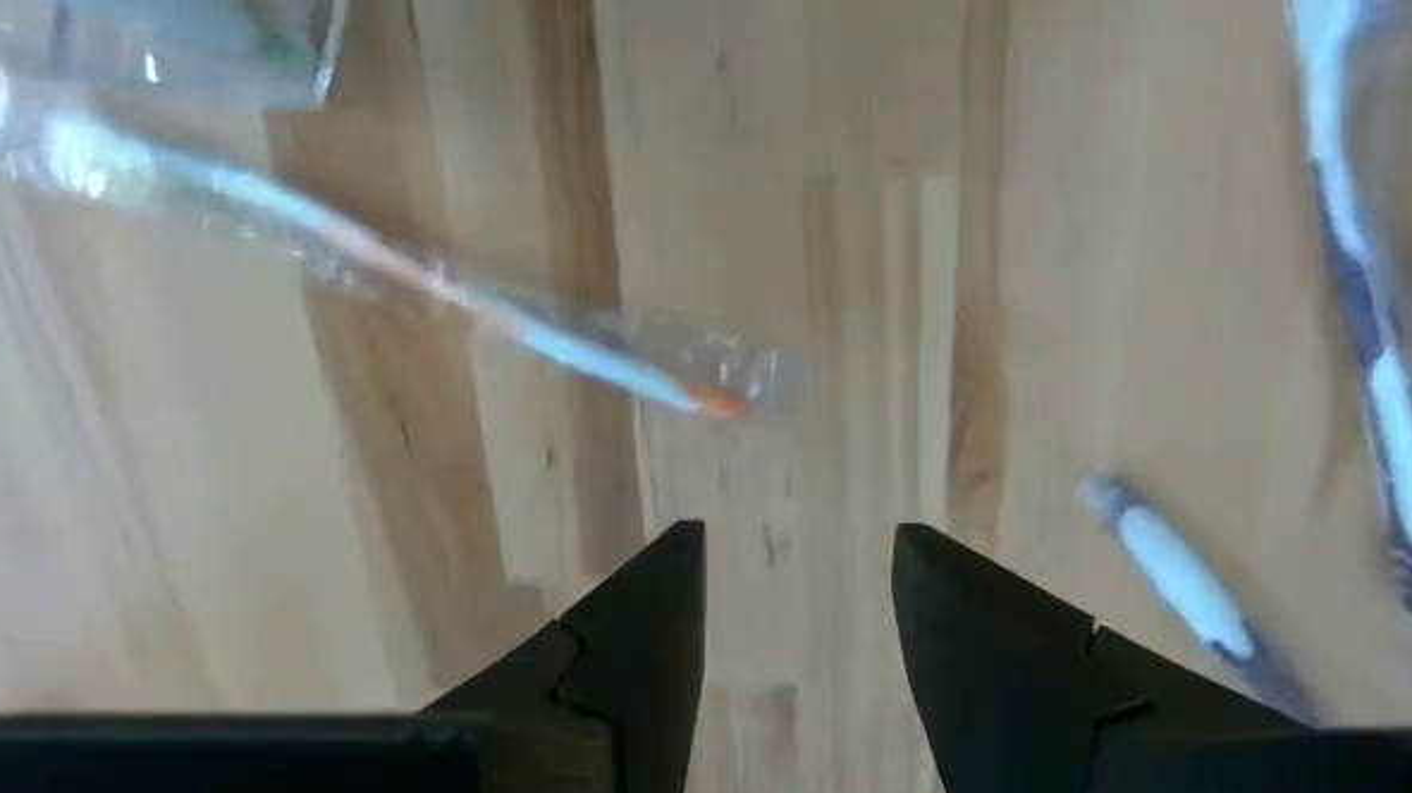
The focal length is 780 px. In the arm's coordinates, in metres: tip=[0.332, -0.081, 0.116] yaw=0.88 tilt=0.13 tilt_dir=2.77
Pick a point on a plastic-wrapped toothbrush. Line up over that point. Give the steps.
Plastic-wrapped toothbrush: at (48, 144)
Spot straight below the gripper: (785, 417)
Gap right in the image: about -0.196 m
Gap up in the image: about 0.074 m
Image right, in the arm's axes = (cos(yaw), sin(yaw)) = (cos(0.88), sin(0.88)) = (0.637, 0.771)
Image up, in the arm's axes = (-sin(yaw), cos(yaw)) = (-0.771, 0.637)
Move = gap right * image right + gap up * image up = -0.196 * (0.637, 0.771) + 0.074 * (-0.771, 0.637) = (-0.182, -0.104) m
Target = tip + move = (0.332, -0.081) + (-0.182, -0.104) = (0.150, -0.185) m
Distance to move = sqrt((-0.182)^2 + (-0.104)^2) = 0.210 m
Lined up to begin with (within 0.02 m)? 0.210 >= 0.02, so no
